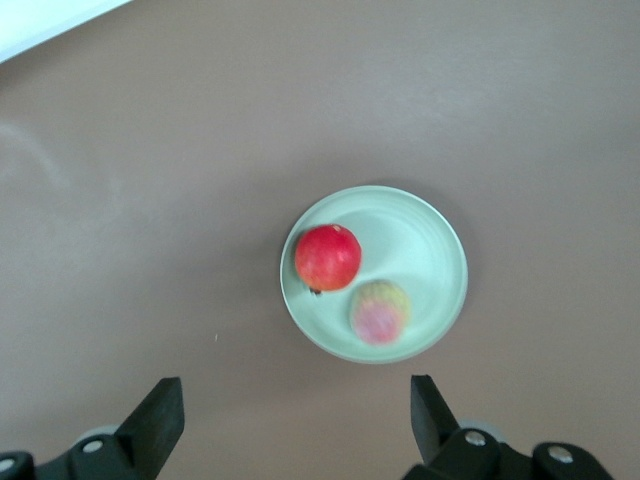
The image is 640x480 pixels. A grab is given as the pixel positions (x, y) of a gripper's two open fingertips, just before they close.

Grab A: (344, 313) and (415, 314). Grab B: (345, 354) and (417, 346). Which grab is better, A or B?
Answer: A

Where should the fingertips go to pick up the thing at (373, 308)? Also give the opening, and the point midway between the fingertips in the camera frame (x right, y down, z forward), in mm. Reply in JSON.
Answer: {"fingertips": [[342, 312], [416, 309]], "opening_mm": 90, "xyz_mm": [69, 85, 473]}

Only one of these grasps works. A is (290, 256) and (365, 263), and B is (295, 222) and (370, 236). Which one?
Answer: A

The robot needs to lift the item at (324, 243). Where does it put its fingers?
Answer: [[292, 242], [364, 270]]

